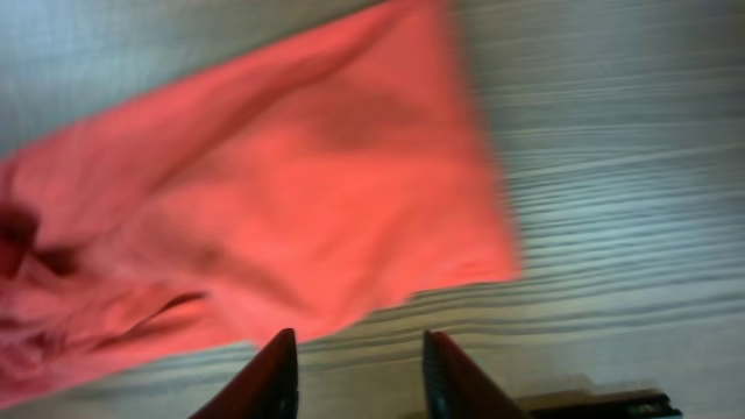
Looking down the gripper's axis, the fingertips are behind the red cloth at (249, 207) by 13.7 cm.
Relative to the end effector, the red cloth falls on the left.
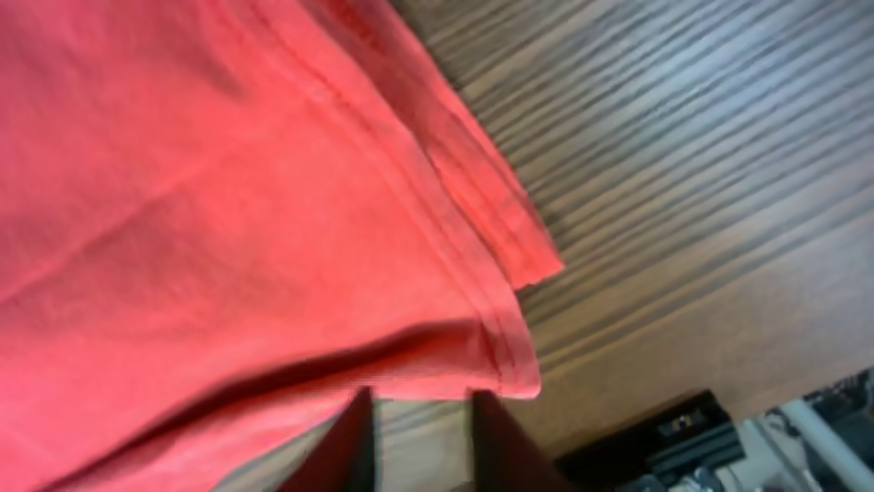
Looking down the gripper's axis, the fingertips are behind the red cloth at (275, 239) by 5.8 cm.
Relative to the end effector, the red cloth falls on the left.
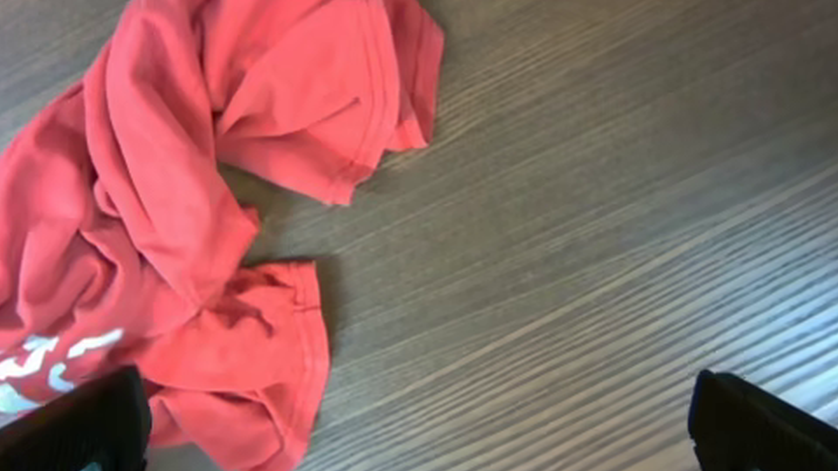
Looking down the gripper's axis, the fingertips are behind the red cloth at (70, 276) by 18.6 cm.
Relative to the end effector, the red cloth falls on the left.
